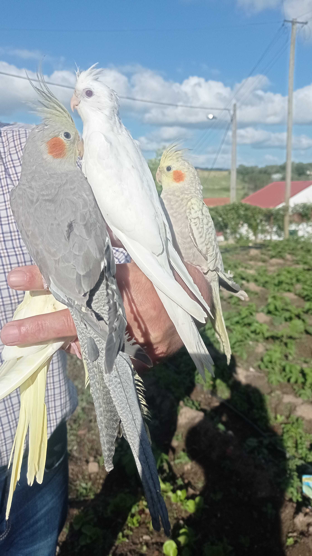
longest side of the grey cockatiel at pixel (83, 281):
319 mm
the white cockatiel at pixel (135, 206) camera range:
304 mm
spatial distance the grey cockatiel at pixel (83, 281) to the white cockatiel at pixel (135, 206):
65 mm
